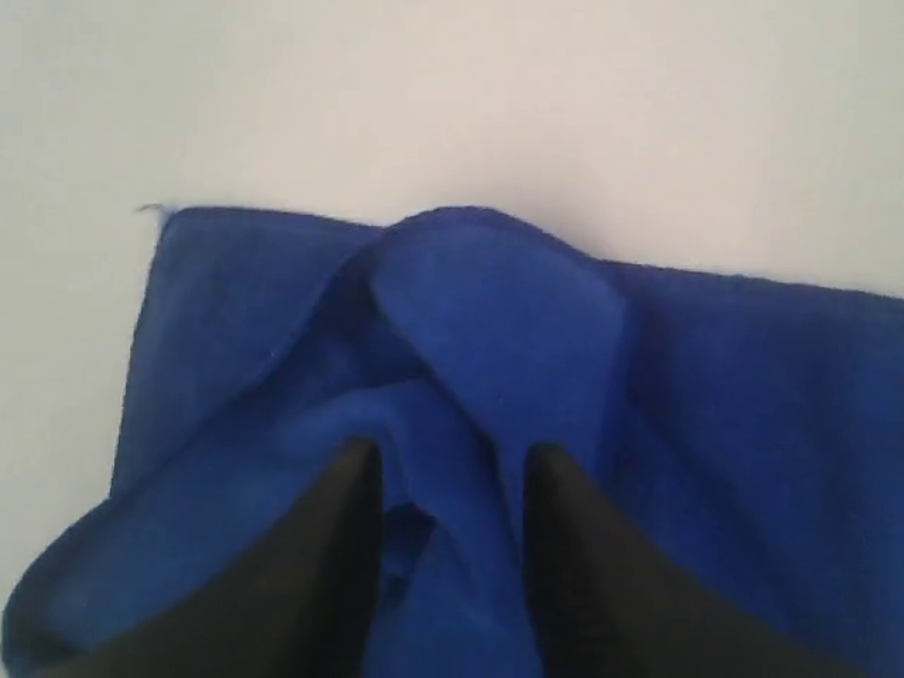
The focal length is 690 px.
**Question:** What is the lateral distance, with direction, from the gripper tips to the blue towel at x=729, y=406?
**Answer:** Right 75mm

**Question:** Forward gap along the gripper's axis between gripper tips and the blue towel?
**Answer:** 63mm

